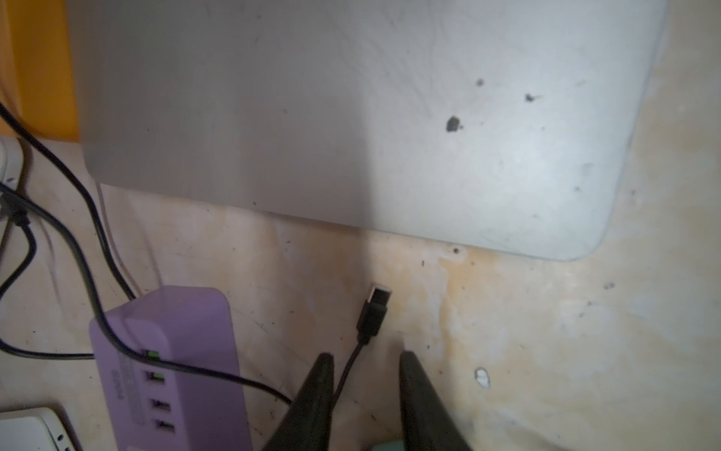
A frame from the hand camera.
In this picture, the purple power strip at 174,410 is left of the gripper or right?
Left.
Would you say the end effector should go up or down, in its camera view, to point directly at the purple power strip at 174,410?
Down.
